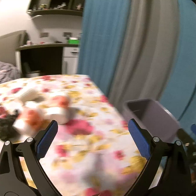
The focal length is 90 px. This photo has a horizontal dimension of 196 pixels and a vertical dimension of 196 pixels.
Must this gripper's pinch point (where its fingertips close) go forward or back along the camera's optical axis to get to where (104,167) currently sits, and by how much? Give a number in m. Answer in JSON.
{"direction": "forward", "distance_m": 0.036}

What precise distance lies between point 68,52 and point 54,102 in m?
1.136

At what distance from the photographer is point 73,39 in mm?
1290

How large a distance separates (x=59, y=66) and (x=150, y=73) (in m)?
1.271

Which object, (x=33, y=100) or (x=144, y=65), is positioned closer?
(x=33, y=100)

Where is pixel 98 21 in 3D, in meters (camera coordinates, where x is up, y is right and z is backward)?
(0.701, 0.012, -0.635)

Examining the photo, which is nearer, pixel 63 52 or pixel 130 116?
pixel 130 116

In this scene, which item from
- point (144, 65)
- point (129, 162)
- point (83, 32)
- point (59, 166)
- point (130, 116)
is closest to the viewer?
point (59, 166)

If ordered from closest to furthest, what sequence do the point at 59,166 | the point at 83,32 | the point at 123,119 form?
the point at 59,166
the point at 123,119
the point at 83,32

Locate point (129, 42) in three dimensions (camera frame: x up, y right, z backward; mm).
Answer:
(293, 169, -403)

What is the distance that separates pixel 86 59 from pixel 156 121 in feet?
2.958

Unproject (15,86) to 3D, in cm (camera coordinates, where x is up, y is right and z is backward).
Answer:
(5.9, -43.2, -33.7)

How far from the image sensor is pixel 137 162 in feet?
0.597

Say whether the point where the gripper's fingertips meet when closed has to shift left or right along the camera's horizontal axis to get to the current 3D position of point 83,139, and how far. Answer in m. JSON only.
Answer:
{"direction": "left", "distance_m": 0.030}

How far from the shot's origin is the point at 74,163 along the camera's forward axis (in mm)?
162

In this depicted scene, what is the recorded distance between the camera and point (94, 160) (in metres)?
0.180

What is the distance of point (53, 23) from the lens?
3.650 ft

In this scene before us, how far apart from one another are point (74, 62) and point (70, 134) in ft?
3.990

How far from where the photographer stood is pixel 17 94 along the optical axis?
0.746 ft

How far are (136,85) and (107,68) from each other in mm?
215

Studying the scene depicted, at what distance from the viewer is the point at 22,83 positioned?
37.0 centimetres

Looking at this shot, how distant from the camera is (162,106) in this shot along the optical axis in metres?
0.370

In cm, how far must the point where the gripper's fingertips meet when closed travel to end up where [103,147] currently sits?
12.8

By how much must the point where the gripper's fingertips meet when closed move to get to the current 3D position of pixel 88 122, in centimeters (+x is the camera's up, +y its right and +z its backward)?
(-4.2, -2.2, -14.5)

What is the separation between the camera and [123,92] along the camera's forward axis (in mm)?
523

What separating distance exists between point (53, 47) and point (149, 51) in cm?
127.1

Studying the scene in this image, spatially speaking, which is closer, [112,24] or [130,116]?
[130,116]
